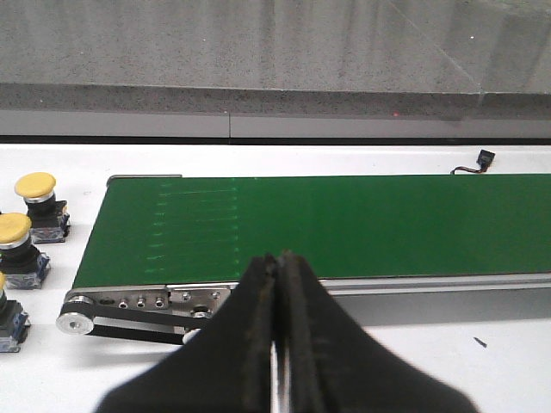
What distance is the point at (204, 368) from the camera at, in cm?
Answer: ~6.5 centimetres
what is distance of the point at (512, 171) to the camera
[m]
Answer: ~0.643 metres
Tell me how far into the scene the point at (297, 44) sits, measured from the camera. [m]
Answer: ~0.746 metres
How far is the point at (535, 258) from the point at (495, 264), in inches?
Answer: ~1.7 inches
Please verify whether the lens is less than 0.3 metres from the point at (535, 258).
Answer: no
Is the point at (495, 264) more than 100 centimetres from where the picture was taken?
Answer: no
